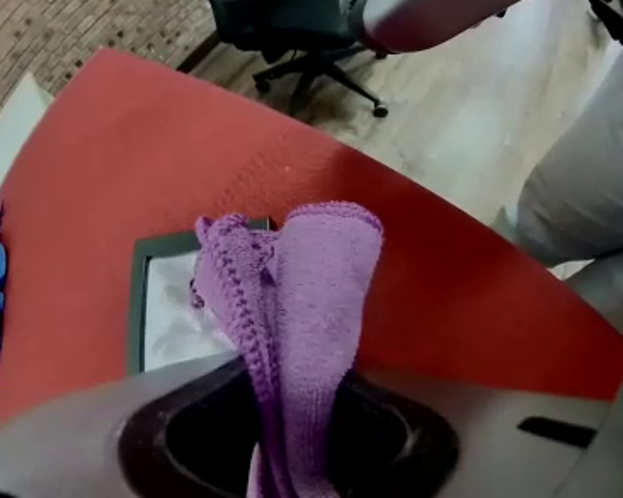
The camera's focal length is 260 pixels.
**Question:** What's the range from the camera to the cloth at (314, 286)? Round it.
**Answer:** 9 cm

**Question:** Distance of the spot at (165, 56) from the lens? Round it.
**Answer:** 120 cm

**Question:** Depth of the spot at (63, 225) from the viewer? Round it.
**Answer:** 22 cm

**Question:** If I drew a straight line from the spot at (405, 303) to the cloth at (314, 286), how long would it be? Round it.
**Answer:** 7 cm

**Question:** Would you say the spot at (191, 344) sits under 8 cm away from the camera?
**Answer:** no

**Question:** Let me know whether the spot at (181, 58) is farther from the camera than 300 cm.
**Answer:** no

